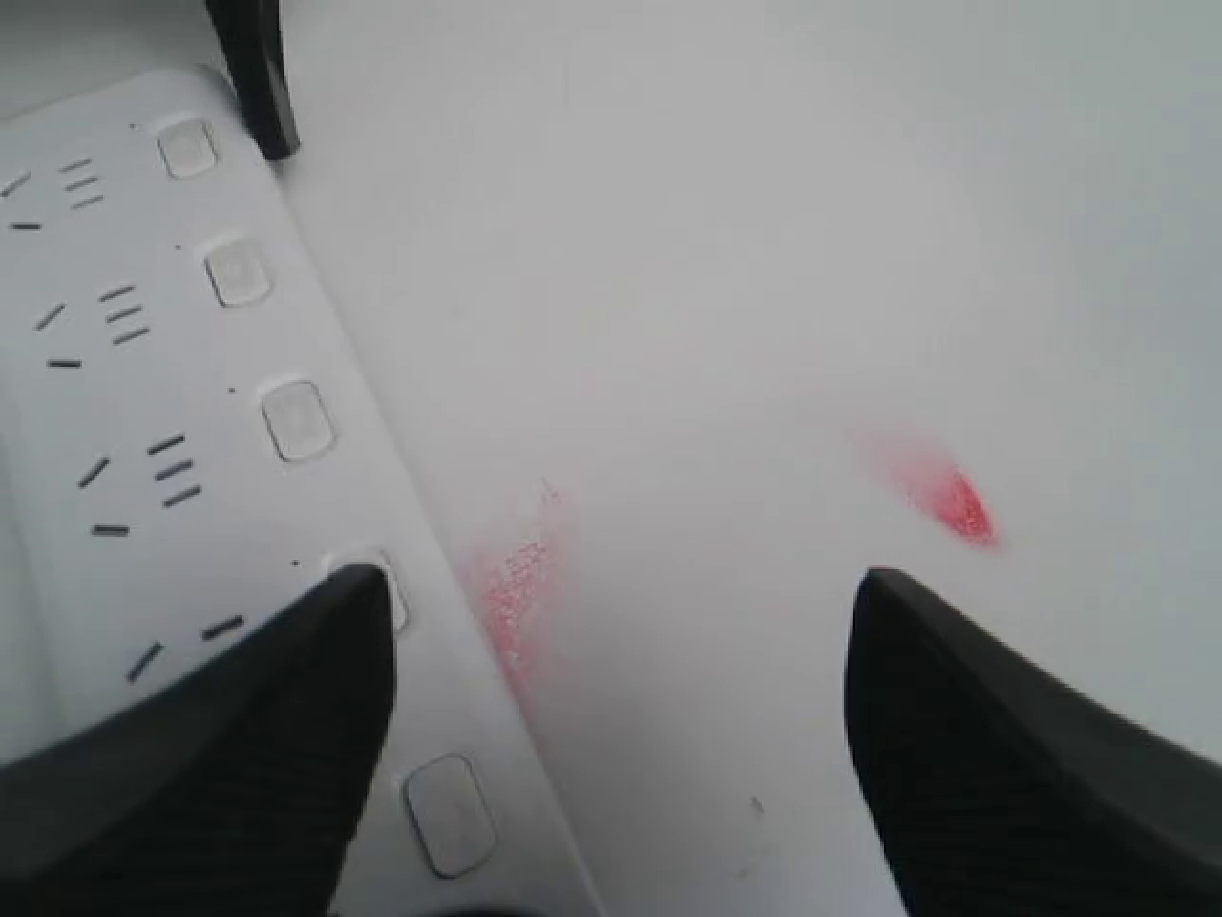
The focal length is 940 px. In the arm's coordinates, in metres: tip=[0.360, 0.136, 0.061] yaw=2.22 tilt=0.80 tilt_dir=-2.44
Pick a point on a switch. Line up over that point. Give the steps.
Switch: pixel (302, 434)
Going straight down, the gripper lands at: (627, 753)
Offset right in the image ~ -0.067 m
Offset up in the image ~ 0.059 m
Image right, in the arm's axes = (cos(yaw), sin(yaw)) = (cos(2.22), sin(2.22)) = (-0.605, 0.797)
Image up, in the arm's axes = (-sin(yaw), cos(yaw)) = (-0.797, -0.605)
Move = offset right * image right + offset up * image up = -0.067 * (-0.605, 0.797) + 0.059 * (-0.797, -0.605) = (-0.006, -0.089) m
Target = tip + move = (0.360, 0.136) + (-0.006, -0.089) = (0.354, 0.047) m
Distance to move = sqrt((-0.006)**2 + (-0.089)**2) = 0.089 m
Lined up already (within 0.02 m)? 0.089 >= 0.02, so no
